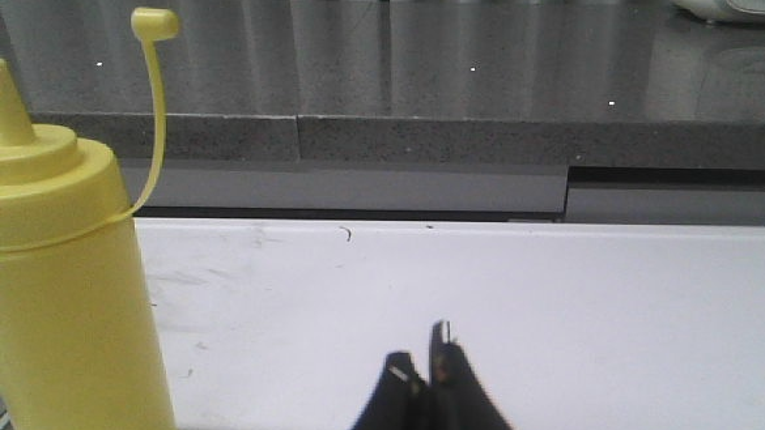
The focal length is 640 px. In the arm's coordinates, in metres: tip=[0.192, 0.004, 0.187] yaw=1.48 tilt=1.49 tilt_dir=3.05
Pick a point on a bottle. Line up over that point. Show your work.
Bottle: pixel (79, 343)
Spot straight below the gripper: below the picture
Error right in the picture ~ -0.133 m
Error up in the picture ~ 0.111 m
Picture right, in the arm's axes = (cos(yaw), sin(yaw)) = (cos(1.48), sin(1.48)) = (0.091, 0.996)
Picture up, in the arm's axes = (-sin(yaw), cos(yaw)) = (-0.996, 0.091)
Move = error right * picture right + error up * picture up = -0.133 * (0.091, 0.996) + 0.111 * (-0.996, 0.091) = (-0.123, -0.122) m
Goal = tip + move = (0.192, 0.004) + (-0.123, -0.122) = (0.069, -0.118) m
Length of the move = sqrt((-0.123)**2 + (-0.122)**2) = 0.173 m
Lined up before moving (within 0.02 m)? 0.173 >= 0.02, so no
